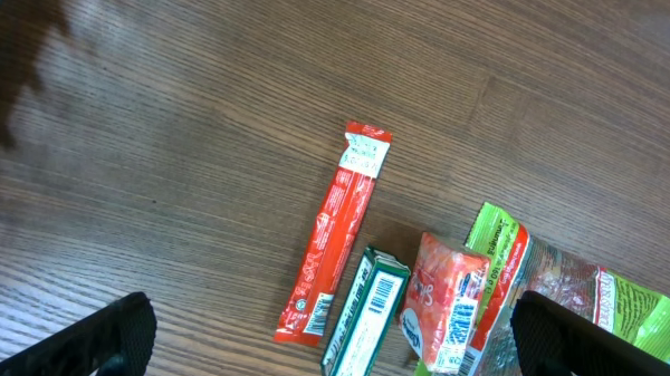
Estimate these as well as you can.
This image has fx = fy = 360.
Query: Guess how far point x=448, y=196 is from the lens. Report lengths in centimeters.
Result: 26.1 centimeters.
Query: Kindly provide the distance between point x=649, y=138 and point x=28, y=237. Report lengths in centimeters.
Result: 44.6 centimeters.
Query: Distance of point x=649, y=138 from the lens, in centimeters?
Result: 28.6 centimeters.
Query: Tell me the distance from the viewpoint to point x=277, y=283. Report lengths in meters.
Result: 0.246 meters.
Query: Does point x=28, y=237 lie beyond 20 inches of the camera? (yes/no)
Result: No.
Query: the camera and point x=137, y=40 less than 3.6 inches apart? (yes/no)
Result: No.
